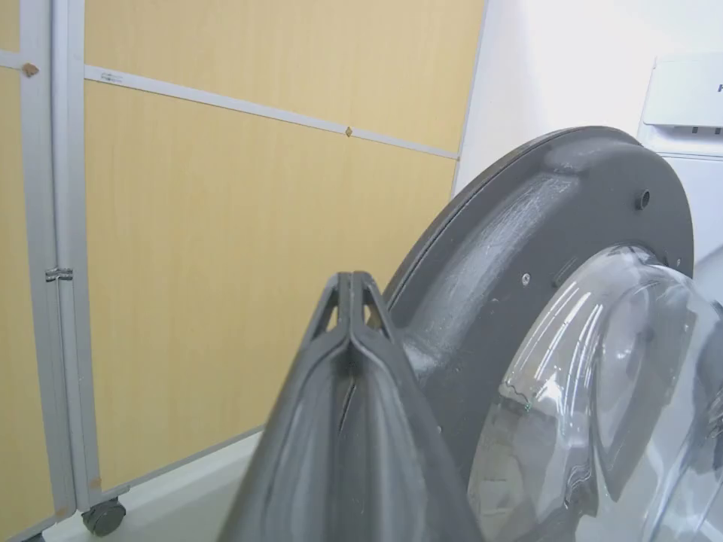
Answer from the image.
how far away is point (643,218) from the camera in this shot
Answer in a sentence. Relative to the camera, point (643,218) sits at a depth of 29cm.
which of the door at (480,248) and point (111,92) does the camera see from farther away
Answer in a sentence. Between the door at (480,248) and point (111,92), the greater distance from the camera belongs to point (111,92).
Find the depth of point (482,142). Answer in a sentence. The distance between the lens and point (482,142) is 119cm.
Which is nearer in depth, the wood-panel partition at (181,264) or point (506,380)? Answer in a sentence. Comparing how far the wood-panel partition at (181,264) and point (506,380) are from the camera, the nearer is point (506,380).
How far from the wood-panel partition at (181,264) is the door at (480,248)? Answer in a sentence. The distance of the door at (480,248) from the wood-panel partition at (181,264) is about 57cm.
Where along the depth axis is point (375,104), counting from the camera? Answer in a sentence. Point (375,104) sits 89cm from the camera.
